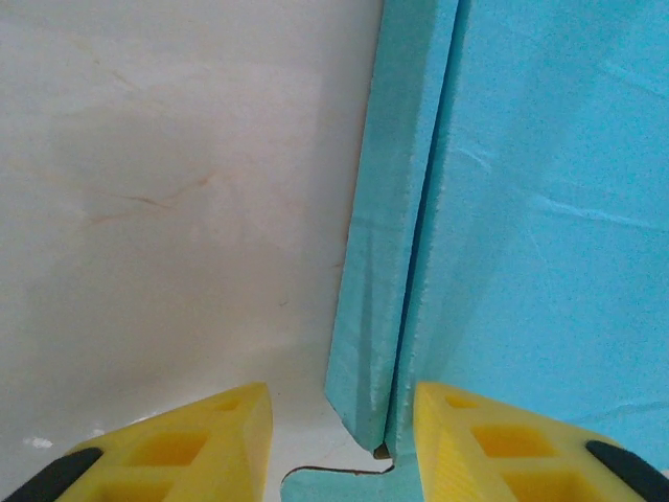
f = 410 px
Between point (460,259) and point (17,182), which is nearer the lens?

point (17,182)

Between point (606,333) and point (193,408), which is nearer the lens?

point (193,408)

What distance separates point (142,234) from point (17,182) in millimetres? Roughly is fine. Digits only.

25

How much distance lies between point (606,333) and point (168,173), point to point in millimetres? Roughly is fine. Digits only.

170

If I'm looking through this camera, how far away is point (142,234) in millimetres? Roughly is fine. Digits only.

94

